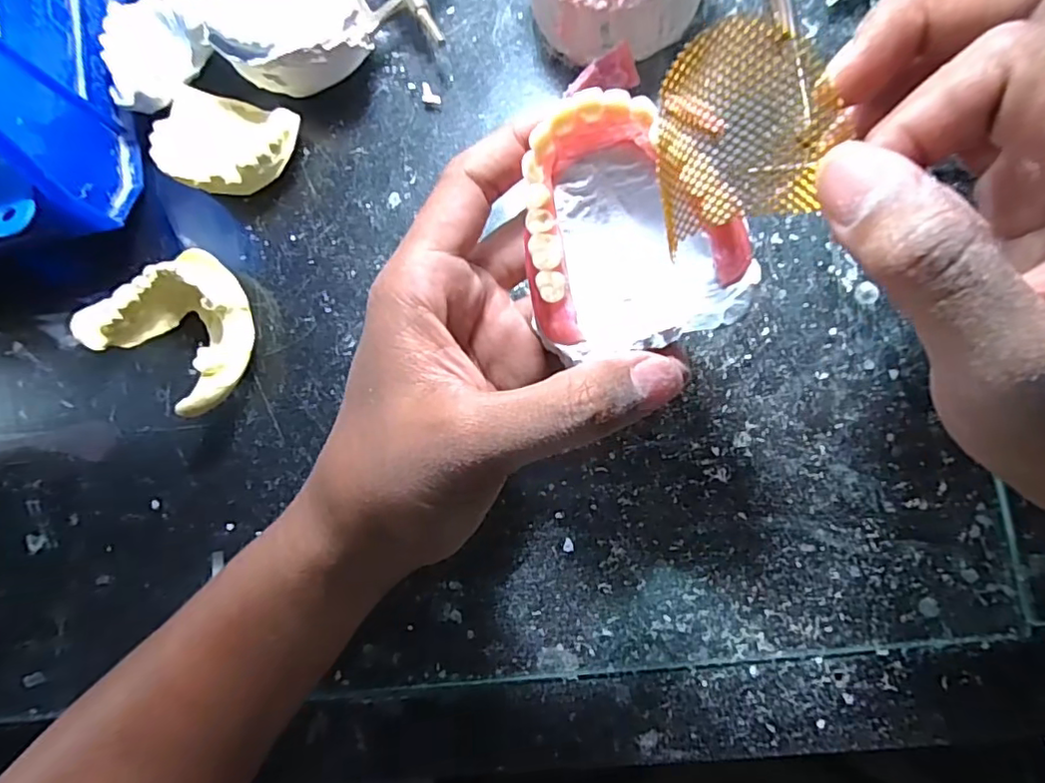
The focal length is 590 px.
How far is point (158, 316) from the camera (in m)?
0.24
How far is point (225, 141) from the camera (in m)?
0.25
